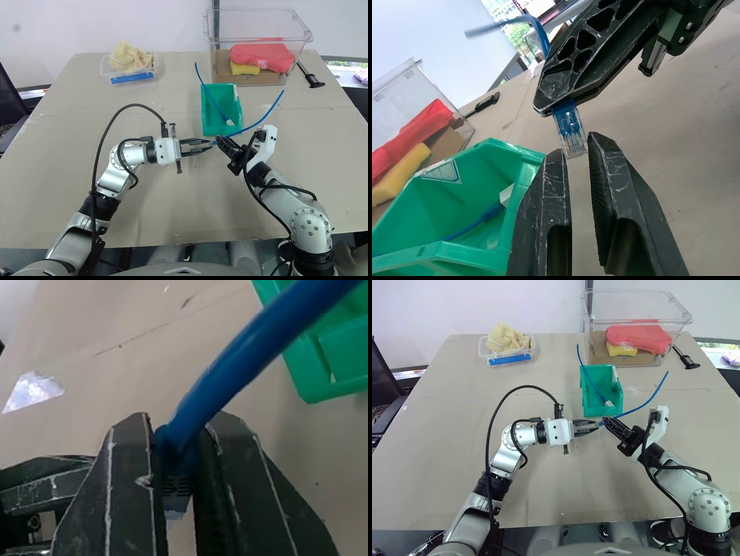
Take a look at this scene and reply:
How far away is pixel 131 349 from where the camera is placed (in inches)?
15.75

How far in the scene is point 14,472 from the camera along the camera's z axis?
0.504ft

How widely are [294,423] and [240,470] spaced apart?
16.6cm

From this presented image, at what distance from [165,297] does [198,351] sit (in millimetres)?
97

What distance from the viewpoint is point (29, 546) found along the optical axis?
0.498 ft

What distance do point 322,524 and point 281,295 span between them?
3.1 centimetres

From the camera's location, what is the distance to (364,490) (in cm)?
19.6

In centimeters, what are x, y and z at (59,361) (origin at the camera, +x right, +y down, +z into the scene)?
(-13.3, -6.0, 50.7)

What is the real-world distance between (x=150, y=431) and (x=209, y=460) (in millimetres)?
11

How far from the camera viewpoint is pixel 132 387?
0.37 metres

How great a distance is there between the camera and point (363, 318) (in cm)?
17.2

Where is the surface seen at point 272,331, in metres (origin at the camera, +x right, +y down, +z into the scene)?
(0.011, -0.011, 0.065)

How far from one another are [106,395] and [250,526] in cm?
33.6

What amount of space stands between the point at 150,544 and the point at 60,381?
0.44 meters

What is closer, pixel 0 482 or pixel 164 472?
pixel 164 472

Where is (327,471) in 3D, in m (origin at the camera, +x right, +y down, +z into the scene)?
(0.059, 0.022, 0.212)

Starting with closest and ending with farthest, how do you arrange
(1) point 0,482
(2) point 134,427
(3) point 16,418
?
(2) point 134,427 < (1) point 0,482 < (3) point 16,418

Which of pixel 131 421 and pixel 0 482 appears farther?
pixel 0 482

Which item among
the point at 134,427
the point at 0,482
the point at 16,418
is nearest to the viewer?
the point at 134,427

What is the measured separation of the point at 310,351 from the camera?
0.18m

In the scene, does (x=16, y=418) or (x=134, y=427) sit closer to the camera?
(x=134, y=427)

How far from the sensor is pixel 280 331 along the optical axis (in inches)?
2.53

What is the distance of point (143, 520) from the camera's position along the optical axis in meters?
0.06
